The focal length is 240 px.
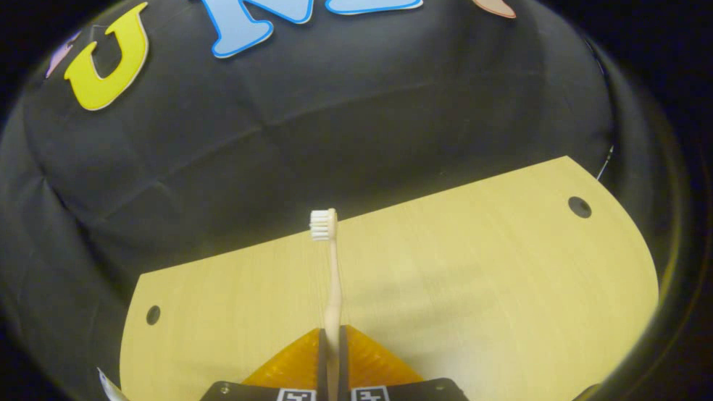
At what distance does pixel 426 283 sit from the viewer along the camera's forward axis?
0.268 metres

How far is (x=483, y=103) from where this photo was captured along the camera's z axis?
37.2 cm

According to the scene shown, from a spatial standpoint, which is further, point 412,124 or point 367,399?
point 412,124

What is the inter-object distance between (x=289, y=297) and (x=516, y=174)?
1.573ft

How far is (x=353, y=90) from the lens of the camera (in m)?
0.335

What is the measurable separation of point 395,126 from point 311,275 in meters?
0.309

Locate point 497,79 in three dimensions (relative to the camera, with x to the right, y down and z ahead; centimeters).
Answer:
(28.6, -28.2, 33.8)

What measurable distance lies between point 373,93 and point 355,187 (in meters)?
0.205

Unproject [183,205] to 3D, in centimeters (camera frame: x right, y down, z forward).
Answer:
(-38.4, 0.3, 41.6)

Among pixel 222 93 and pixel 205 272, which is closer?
pixel 222 93

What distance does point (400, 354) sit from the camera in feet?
0.657

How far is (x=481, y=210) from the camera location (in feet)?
1.121

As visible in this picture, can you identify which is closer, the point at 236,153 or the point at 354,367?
the point at 354,367

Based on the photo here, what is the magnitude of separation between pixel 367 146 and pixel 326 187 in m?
0.118

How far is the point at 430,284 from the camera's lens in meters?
0.265

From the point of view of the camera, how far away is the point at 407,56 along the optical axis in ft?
0.992

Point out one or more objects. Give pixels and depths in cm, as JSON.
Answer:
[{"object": "desktop", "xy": [482, 284], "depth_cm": 24.4}, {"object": "toothbrush", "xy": [333, 315], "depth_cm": 13.3}]

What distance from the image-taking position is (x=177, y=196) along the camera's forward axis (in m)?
0.398
